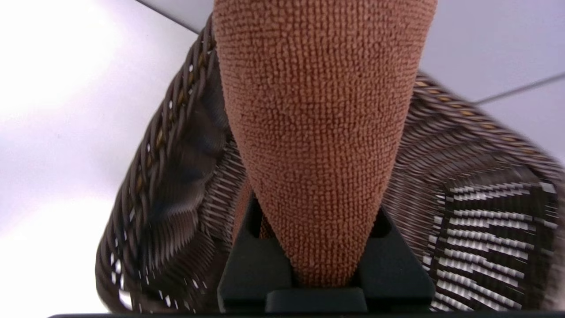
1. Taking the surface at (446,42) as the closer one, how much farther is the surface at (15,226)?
Looks like 4.5 centimeters.
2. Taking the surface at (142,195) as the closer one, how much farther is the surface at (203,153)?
Looks like 5.9 centimeters.
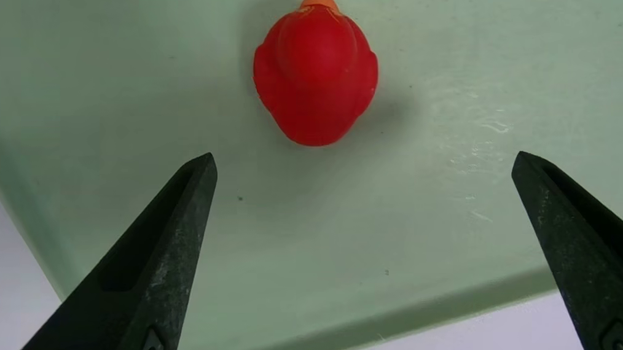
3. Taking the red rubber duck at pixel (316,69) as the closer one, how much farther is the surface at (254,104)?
Looks like 4.3 centimeters.
